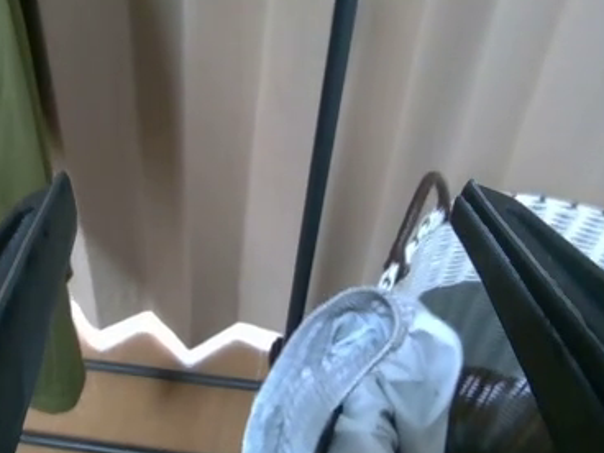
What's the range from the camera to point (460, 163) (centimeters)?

82.3 cm

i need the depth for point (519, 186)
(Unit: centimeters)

84.6 cm

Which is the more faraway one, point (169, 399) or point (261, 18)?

point (169, 399)

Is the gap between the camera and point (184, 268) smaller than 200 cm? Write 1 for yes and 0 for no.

1

